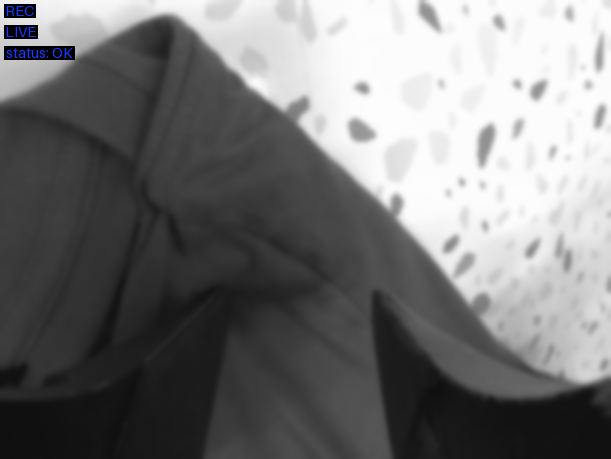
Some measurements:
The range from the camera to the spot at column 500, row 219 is 24.6cm.
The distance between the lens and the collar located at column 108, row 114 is 11.3cm.
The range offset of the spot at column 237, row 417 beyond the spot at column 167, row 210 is 3.9cm.
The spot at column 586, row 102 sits 27.5cm from the camera.
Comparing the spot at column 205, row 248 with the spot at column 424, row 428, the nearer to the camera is the spot at column 424, row 428.
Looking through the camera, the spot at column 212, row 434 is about 16.0cm away.
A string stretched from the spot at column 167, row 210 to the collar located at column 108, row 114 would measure 3.1cm.
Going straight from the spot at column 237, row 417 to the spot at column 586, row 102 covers 30.4cm.
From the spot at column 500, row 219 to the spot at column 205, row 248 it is 19.1cm.
